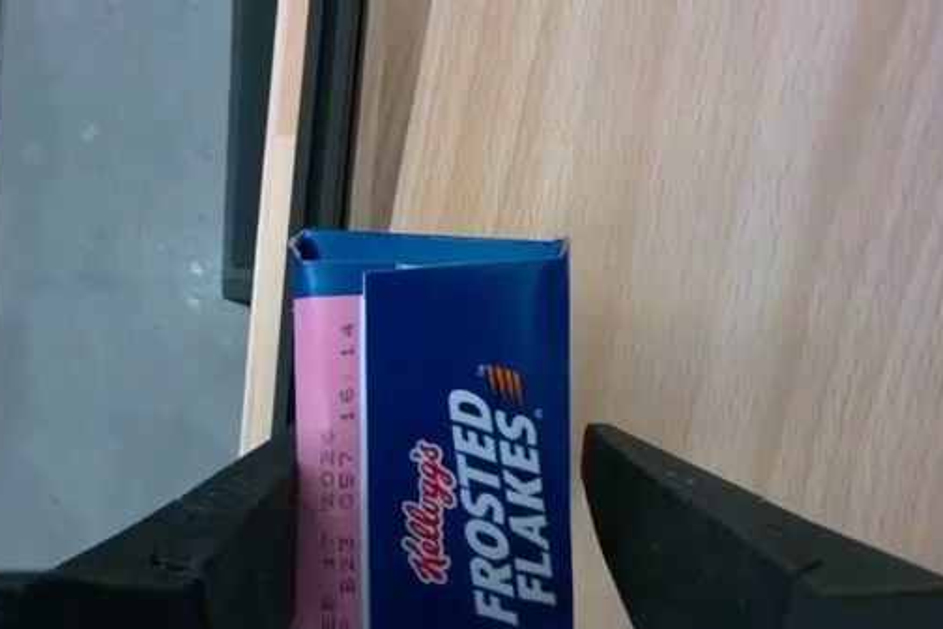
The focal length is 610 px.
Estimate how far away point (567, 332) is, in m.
0.09
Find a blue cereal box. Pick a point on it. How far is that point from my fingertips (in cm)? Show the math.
Where the fingertips would meet: at (454, 448), depth ≈ 11.0 cm
Blue cereal box: at (427, 311), depth ≈ 8.5 cm
Forward = object depth - fingertip depth = 8.5 - 11.0 = -2.5 cm
Right of the fingertips ≈ -0.6 cm
Down from the fingertips ≈ -2.3 cm
Total distance = √(forward² + right² + down²) = √((-2.5)² + (-0.6)² + (-2.3)²) = 3.4 cm
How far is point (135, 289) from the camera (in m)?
1.21
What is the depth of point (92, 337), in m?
1.24
